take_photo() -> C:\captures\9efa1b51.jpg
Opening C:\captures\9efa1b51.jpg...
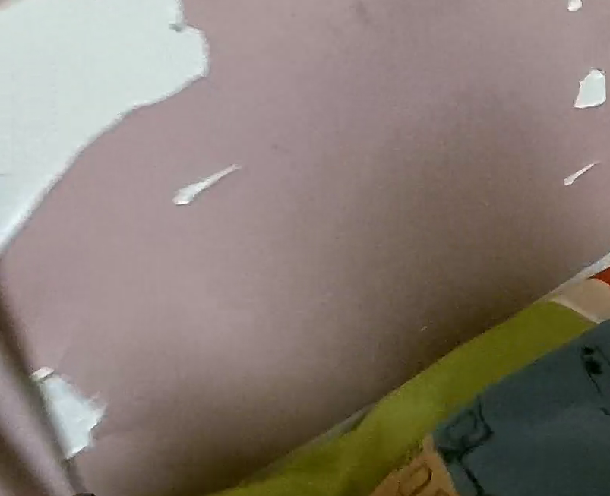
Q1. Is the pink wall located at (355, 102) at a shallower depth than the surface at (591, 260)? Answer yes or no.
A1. Yes.

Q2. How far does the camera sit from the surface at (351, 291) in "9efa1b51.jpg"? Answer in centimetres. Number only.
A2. 29.8

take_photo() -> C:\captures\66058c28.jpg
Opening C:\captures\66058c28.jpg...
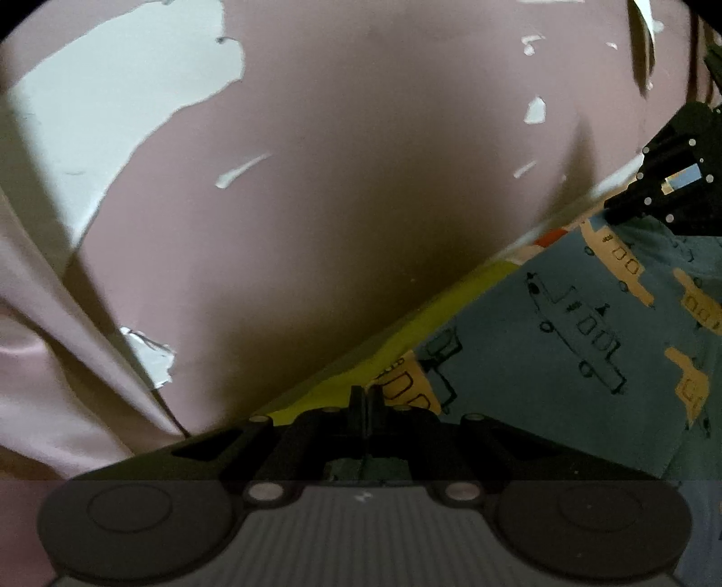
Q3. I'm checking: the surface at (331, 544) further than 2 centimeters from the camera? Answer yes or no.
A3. Yes.

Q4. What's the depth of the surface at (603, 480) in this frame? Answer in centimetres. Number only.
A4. 5.2

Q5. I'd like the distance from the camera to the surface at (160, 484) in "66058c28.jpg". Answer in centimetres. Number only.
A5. 5.3

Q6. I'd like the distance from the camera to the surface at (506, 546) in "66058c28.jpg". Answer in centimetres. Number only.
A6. 4.1

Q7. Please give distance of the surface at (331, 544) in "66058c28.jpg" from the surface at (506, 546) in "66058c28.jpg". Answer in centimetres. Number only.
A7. 2.8

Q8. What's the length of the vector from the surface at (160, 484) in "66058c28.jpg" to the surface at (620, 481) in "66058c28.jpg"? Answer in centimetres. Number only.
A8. 9.6

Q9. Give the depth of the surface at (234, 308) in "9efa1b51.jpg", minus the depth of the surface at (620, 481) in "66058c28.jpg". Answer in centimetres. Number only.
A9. 22.7

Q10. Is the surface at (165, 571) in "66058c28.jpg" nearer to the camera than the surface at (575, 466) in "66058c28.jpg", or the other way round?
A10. surface at (165, 571) in "66058c28.jpg"

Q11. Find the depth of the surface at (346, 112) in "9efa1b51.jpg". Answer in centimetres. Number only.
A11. 26.0

